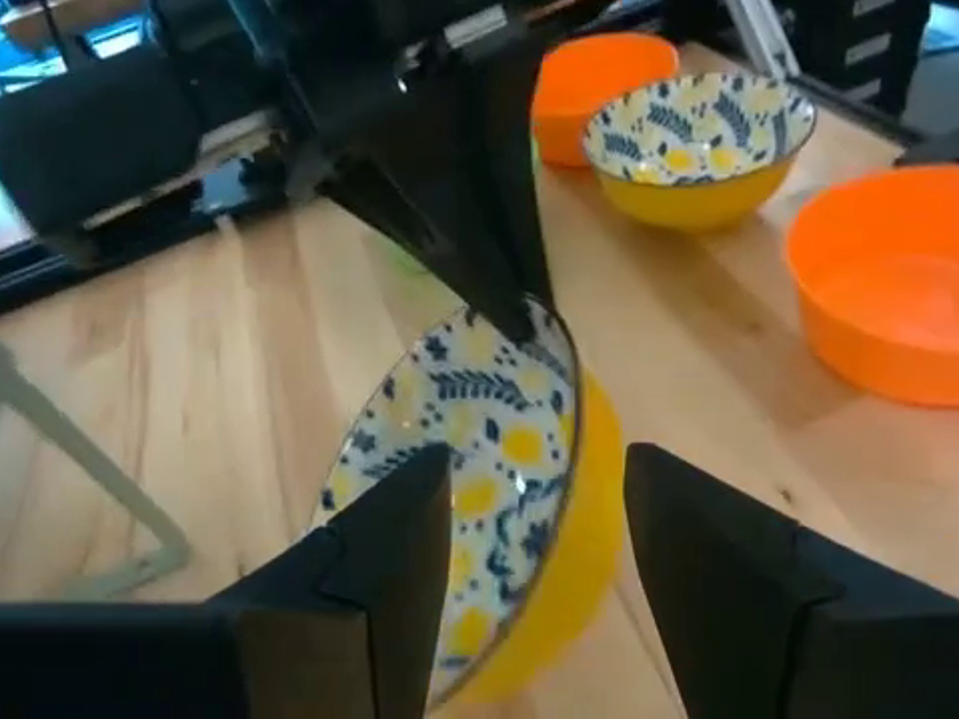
Where should a robot be, right or left of the patterned bowl at (693, 141), to push it away from the side edge of the picture it's nearest?
Answer:
Right
If you ran np.fliplr on the photo, which side would the orange bowl at (951, 259) appear on, right or left?
Answer:
Left
